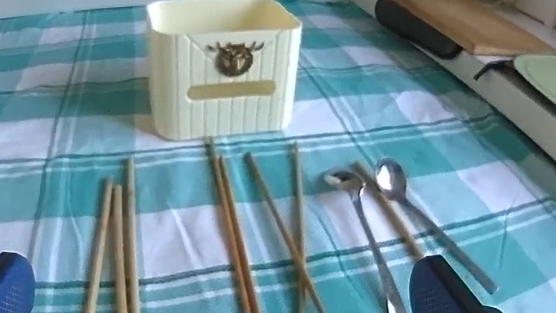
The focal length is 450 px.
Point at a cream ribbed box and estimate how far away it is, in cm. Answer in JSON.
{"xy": [224, 60], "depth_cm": 45.4}
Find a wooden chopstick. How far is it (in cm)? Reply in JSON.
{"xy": [107, 185], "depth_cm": 42.2}
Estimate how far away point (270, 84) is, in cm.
48.3
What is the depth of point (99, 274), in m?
0.33
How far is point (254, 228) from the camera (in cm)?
38.4
